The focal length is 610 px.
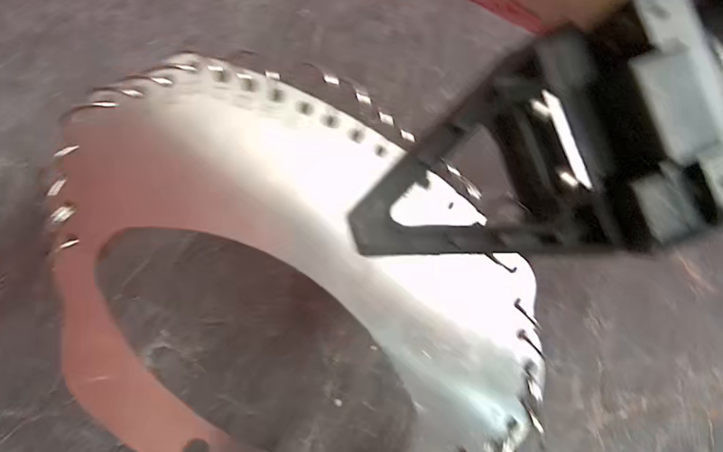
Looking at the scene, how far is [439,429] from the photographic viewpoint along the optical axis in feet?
0.698

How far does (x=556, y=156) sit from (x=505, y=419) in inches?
3.23

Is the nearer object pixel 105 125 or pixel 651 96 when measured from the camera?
pixel 651 96

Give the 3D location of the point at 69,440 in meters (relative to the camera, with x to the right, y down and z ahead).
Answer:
(-0.131, 0.088, 0.277)

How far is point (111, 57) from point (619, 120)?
39.9 centimetres

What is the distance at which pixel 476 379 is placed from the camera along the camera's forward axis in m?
0.204

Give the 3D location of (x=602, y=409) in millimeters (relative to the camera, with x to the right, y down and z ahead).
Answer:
(134, 94, 355)

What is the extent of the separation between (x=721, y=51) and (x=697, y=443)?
25.1 cm

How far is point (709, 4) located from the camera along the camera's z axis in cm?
18.6

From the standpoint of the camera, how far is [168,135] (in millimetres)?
191

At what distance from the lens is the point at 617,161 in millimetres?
178

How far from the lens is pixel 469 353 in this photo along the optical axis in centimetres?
20.3

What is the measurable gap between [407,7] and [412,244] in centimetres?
47.9

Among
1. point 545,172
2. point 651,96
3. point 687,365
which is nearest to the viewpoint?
point 651,96

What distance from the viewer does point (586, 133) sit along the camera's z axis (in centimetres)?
17.9

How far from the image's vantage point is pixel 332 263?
0.650 ft

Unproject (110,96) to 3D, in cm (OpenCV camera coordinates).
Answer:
(-8.1, -3.9, 19.1)

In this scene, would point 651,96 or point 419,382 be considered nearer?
point 651,96

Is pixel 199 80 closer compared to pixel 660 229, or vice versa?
pixel 660 229

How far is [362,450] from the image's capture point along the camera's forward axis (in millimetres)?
306

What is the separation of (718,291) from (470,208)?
1.044 ft

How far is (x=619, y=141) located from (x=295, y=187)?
0.321 ft

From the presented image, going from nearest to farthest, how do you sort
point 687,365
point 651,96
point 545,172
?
1. point 651,96
2. point 545,172
3. point 687,365
